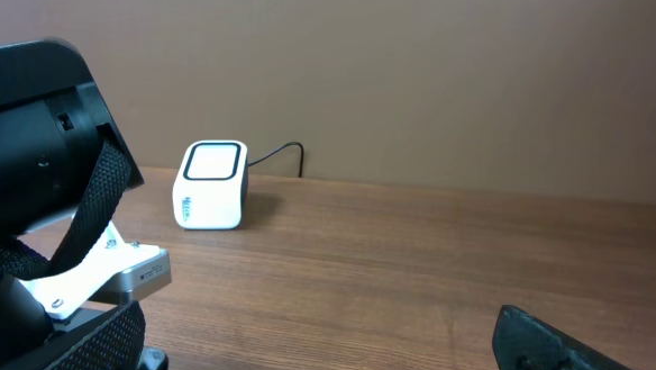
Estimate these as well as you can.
Operator: Tell me the distance from the camera to the spot at (93, 93). In cm, please. Return JSON.
Robot: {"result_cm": 13.7}
Operator: From the camera, how far is the spot at (443, 7)? In cm, please. Return JSON.
Robot: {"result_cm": 50.8}
Operator: Which would the camera see as farther away: the spot at (545, 268) or the spot at (349, 18)? Return JSON.
Robot: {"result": "spot at (349, 18)"}
Operator: Quick one: depth of the spot at (473, 81)? In cm, please. Return JSON.
Robot: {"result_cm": 54.5}
Operator: Roughly how far is the spot at (545, 268) from the spot at (181, 30) in the actual scene? In cm, please. Return JSON.
Robot: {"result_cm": 61.2}
